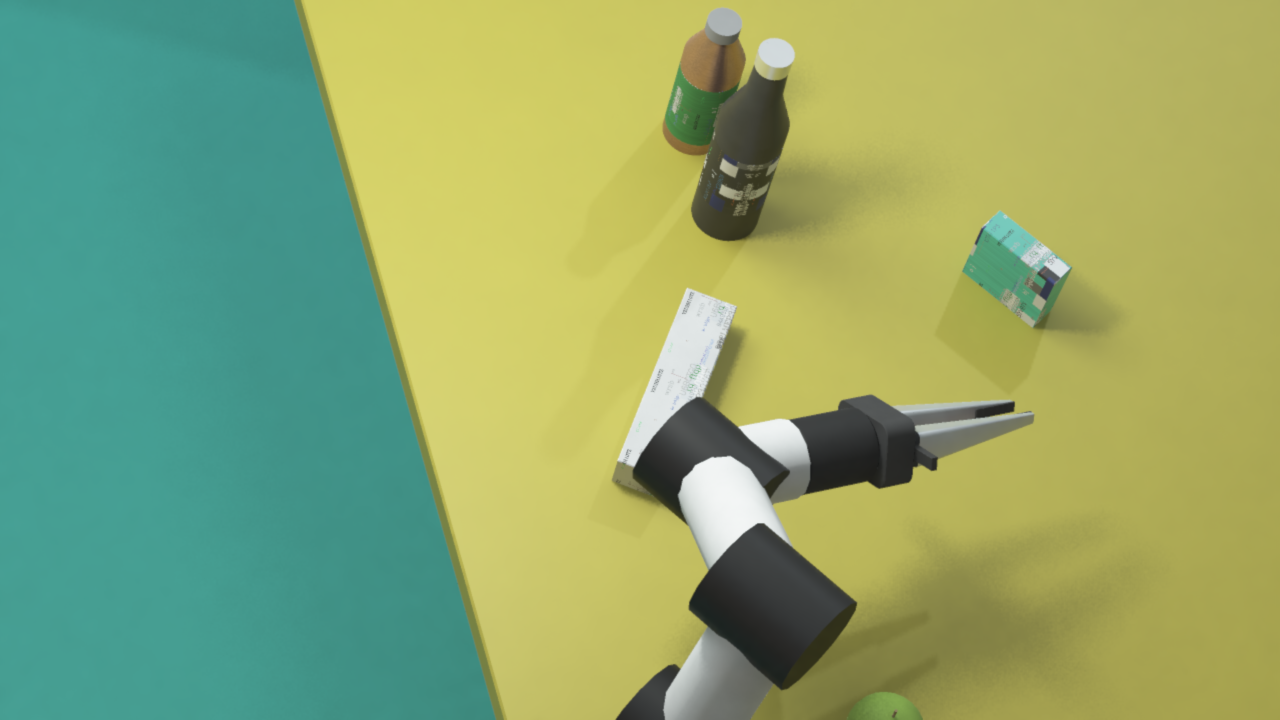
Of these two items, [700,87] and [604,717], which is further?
[700,87]

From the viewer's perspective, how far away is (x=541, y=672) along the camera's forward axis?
249.1 cm

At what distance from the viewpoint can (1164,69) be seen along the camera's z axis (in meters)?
2.92

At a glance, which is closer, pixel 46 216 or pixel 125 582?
pixel 125 582

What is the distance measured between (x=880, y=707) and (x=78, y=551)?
129.3 centimetres

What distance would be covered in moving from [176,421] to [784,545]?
1.48 m

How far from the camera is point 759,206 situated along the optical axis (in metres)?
2.71

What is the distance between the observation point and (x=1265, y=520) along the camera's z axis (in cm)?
267.7

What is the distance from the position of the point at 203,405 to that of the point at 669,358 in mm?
1099

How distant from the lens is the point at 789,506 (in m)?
2.61

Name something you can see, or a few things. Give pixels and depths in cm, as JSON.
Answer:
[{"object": "box", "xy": [1016, 269], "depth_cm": 270.8}]

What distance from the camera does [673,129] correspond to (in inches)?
108.92

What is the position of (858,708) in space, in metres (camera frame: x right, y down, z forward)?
(0.171, 0.273, 2.468)

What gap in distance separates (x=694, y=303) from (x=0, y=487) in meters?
1.14

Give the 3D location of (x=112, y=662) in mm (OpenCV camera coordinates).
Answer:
(-571, 327, 3404)

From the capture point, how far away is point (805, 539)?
2594 millimetres

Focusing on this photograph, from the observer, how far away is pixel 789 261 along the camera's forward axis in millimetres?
2739

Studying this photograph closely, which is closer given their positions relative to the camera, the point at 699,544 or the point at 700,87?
the point at 699,544
